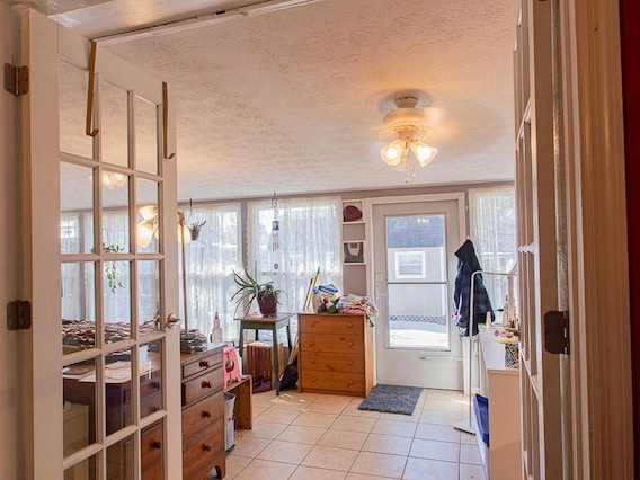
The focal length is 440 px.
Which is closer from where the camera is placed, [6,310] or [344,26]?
[6,310]

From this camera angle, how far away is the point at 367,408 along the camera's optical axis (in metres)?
4.04

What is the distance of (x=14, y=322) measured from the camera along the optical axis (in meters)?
1.18

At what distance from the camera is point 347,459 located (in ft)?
10.0

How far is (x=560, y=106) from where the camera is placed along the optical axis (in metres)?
0.89

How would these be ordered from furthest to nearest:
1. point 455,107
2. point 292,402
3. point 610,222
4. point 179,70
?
1. point 292,402
2. point 455,107
3. point 179,70
4. point 610,222

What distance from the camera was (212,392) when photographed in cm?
263

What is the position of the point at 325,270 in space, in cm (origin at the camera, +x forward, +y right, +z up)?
(504, 6, -35)

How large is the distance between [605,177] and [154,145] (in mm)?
1555

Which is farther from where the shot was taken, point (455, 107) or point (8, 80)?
point (455, 107)

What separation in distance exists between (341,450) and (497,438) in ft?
4.23

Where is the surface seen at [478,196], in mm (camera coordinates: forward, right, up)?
(4568, 1631, 447)

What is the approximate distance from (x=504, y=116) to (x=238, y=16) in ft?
5.54

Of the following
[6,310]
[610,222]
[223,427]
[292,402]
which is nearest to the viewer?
[610,222]

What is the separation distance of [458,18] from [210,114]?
1.37 meters

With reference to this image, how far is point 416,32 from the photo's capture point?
1543mm

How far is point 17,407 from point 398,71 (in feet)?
5.79

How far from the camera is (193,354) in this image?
246 centimetres

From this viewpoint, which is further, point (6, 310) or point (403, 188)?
point (403, 188)

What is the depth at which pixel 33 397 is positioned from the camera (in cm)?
121

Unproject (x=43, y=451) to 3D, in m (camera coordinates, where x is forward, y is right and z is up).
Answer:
(1.23, -0.78, -0.59)

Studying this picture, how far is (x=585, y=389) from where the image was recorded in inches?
31.2

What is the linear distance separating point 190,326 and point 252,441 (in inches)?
103
